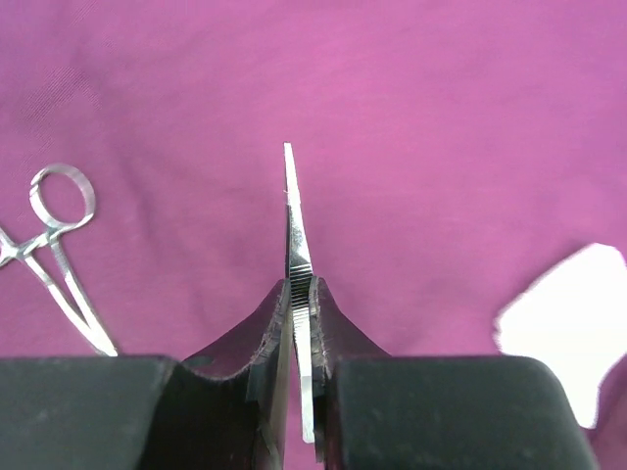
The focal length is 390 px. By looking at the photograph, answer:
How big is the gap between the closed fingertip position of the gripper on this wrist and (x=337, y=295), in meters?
0.04

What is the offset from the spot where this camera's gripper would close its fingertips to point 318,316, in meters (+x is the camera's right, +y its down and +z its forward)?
(0.006, 0.002, -0.047)

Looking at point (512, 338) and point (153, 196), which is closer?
point (153, 196)

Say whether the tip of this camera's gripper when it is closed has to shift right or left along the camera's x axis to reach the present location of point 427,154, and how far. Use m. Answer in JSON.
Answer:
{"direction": "right", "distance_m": 0.059}

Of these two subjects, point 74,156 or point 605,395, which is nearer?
point 74,156

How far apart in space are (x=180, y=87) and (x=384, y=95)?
0.09 m

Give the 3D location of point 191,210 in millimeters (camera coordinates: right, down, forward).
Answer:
(-56, -13, 176)

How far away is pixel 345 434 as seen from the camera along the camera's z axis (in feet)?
0.10

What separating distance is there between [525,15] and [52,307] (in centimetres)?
25.9

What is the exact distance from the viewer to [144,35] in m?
0.16

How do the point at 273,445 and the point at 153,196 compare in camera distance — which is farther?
the point at 153,196

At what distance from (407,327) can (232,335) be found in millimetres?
126

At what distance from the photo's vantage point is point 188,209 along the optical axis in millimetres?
176

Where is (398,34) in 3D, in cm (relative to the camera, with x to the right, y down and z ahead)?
(3.8, -9.3, 17.6)

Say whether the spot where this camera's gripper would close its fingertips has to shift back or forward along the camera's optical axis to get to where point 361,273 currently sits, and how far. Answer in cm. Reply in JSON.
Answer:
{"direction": "forward", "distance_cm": 4.1}

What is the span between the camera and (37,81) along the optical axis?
0.529 feet

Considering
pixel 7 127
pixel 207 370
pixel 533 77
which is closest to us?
pixel 207 370

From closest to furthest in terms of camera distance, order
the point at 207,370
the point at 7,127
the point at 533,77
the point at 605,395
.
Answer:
1. the point at 207,370
2. the point at 7,127
3. the point at 533,77
4. the point at 605,395

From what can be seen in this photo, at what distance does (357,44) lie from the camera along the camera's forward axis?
6.87 inches

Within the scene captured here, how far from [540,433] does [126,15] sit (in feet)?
0.65

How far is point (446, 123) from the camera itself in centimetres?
18.5

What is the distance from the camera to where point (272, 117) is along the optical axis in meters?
0.17

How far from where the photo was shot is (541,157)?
193 millimetres

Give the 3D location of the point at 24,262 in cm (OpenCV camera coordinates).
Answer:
(-12.9, 1.1, 17.0)

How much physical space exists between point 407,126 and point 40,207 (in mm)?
169

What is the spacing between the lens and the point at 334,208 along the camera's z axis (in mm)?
184

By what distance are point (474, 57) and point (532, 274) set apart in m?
0.11
